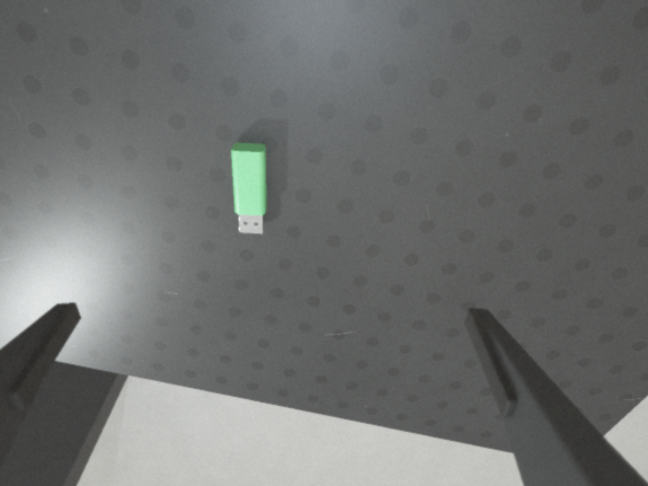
Q1. Quick one: lateral offset from the jaws to the plug, in m?
A1. left: 0.018

Q2. What's the lateral misalignment of pixel (x=313, y=394) relative to the jaws, in m?
A2. right: 0.014

Q3. if the hand moves 0.18 m straight ahead, does it still fall short of the plug
A3. Nope.

Q4. How far does the TCP still need to travel forward to reach the level of pixel (x=509, y=10), in m?
A4. 0.105

Q5. How far does pixel (x=509, y=10) sit to either side of the jaws, in m?
A5. right: 0.086

Q6. From the wrist camera, does pixel (x=556, y=51) show up left or right of the gripper?
A6. right

Q7. how much further does the gripper need to advance to be level with pixel (x=556, y=51)
(Unit: m)
A7. 0.104

